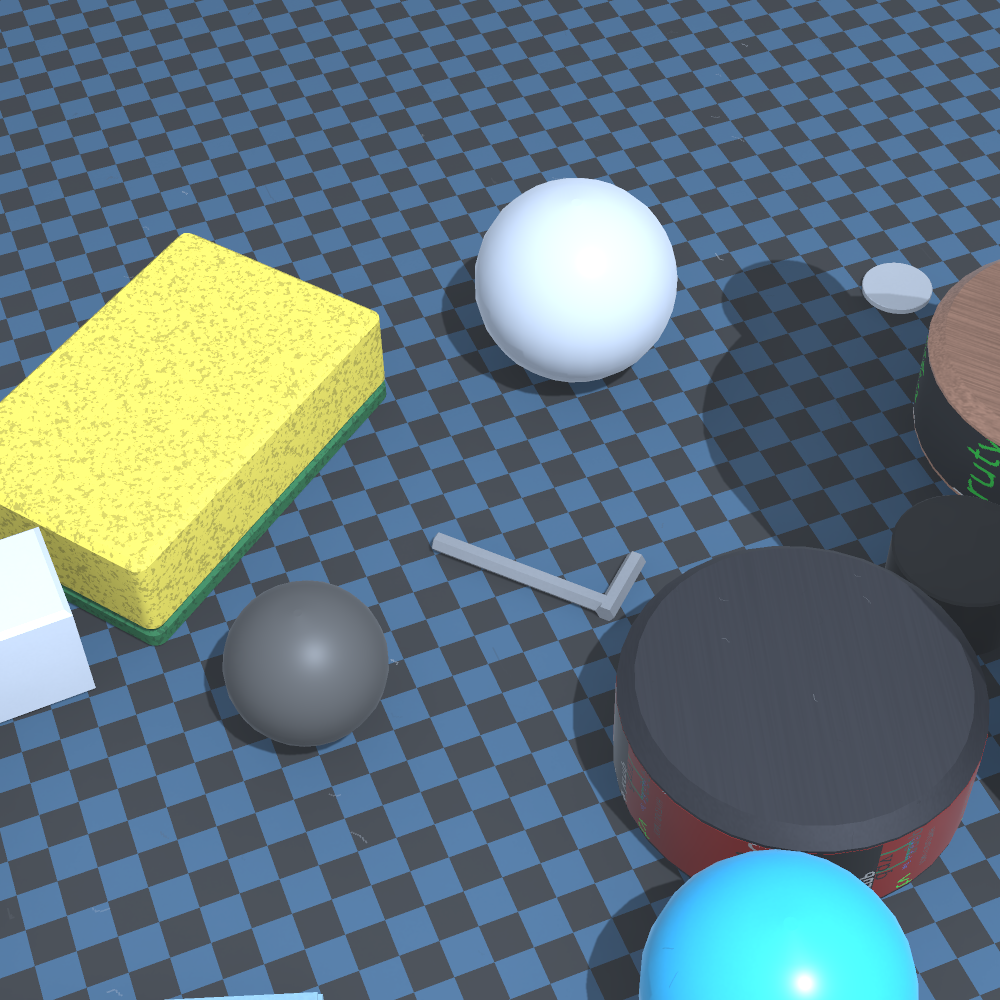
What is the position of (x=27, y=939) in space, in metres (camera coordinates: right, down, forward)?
(-0.108, 0.100, 0.426)

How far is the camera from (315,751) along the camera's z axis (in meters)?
0.458

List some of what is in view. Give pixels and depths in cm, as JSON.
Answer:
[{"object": "coin", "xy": [897, 288], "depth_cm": 55.8}, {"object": "hex key", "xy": [546, 580], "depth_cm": 48.5}]

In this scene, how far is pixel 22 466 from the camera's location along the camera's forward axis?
47.6 cm

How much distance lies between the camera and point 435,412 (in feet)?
1.744

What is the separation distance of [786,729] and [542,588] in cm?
9.1

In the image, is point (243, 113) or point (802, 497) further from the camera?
point (243, 113)

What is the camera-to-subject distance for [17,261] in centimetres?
57.7

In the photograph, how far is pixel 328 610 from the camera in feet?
1.435

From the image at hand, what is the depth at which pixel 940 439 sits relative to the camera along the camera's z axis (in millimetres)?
499

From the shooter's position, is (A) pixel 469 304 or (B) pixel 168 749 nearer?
(B) pixel 168 749

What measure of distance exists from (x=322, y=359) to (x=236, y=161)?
0.441 feet

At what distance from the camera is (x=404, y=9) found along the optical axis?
659mm

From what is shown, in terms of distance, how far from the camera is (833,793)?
407 millimetres

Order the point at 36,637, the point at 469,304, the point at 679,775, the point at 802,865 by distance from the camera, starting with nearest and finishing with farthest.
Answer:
the point at 802,865 < the point at 679,775 < the point at 36,637 < the point at 469,304

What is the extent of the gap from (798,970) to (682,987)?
2.4cm

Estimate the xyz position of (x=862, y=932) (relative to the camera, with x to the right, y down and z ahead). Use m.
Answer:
(0.071, 0.084, 0.365)

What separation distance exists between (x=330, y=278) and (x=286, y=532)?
0.330 ft
